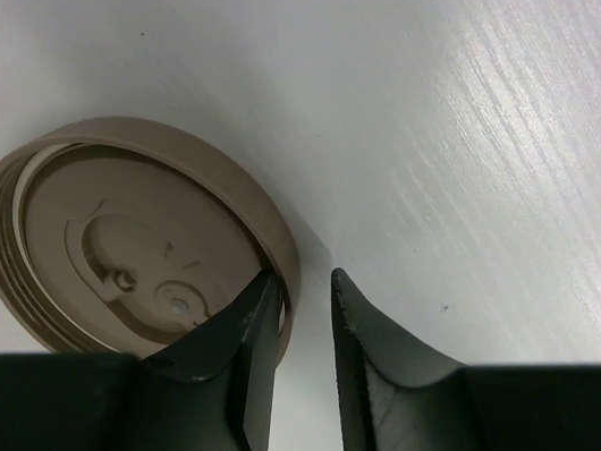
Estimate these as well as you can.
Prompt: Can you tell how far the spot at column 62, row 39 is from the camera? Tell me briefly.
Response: Around 13.0 centimeters.

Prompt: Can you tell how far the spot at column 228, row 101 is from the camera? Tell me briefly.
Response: Around 13.1 centimeters.

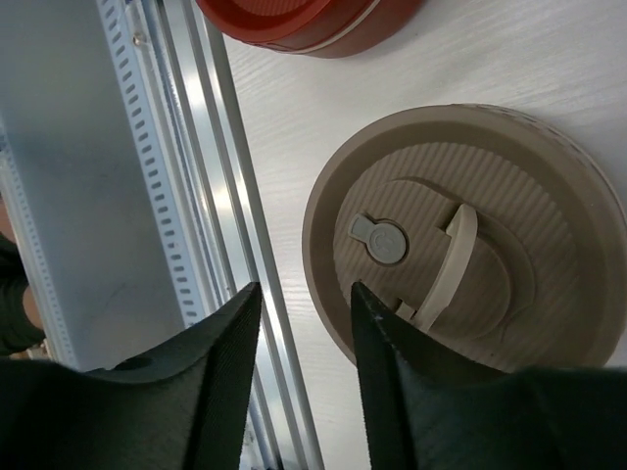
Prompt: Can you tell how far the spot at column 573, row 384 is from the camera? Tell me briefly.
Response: Around 3.3 centimeters.

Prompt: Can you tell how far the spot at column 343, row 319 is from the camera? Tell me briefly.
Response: Around 16.9 centimeters.

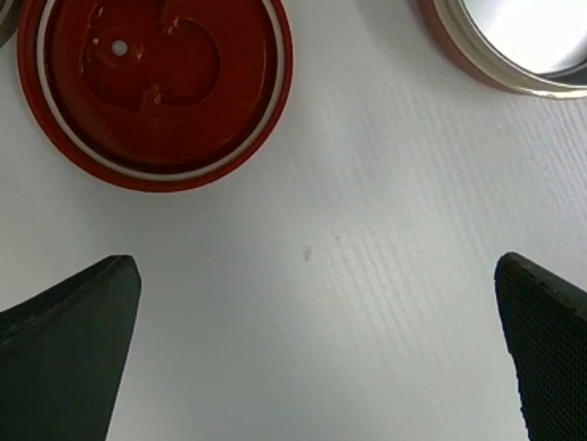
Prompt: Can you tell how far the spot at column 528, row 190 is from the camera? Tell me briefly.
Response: Around 29.5 centimeters.

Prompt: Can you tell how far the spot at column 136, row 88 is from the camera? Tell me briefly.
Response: Around 27.8 centimeters.

